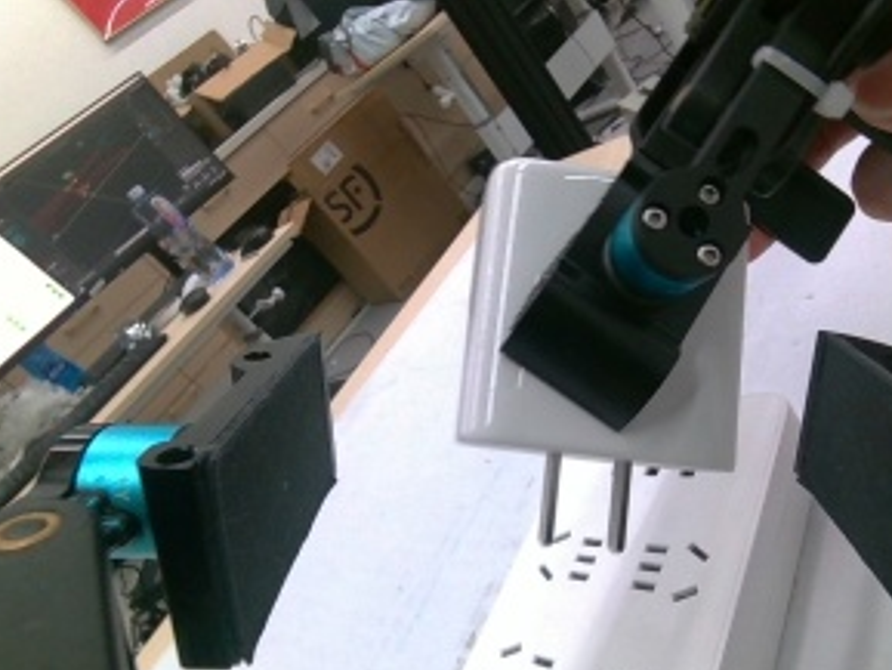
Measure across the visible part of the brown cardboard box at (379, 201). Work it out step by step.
Actual size ~ 57.7 cm
Edges: (321, 251), (427, 161)
Size in the image = sqrt((427 - 321)**2 + (251 - 161)**2) = 139 px
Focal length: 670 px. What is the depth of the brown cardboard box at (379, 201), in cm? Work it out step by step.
Distance from the camera = focal length * actual size / size in the image = 670 * 57.7 / 139 = 278.1 cm
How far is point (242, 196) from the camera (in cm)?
258.3
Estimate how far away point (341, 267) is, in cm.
277.0
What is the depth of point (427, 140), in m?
2.829
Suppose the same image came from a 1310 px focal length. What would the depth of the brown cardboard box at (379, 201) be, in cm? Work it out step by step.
Distance from the camera = focal length * actual size / size in the image = 1310 * 57.7 / 139 = 543.8 cm
